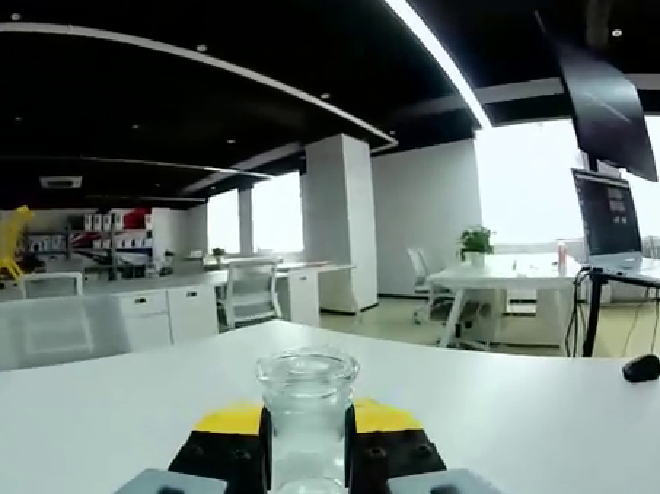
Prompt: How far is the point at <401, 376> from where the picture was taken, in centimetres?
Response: around 54 centimetres

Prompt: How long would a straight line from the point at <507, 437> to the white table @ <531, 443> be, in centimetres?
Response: around 4 centimetres

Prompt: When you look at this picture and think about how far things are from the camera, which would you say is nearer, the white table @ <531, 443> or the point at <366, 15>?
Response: the white table @ <531, 443>

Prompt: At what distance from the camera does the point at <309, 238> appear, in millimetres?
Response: around 4604 millimetres

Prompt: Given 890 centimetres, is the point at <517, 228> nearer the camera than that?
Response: yes

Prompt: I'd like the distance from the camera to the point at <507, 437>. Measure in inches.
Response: around 12 inches

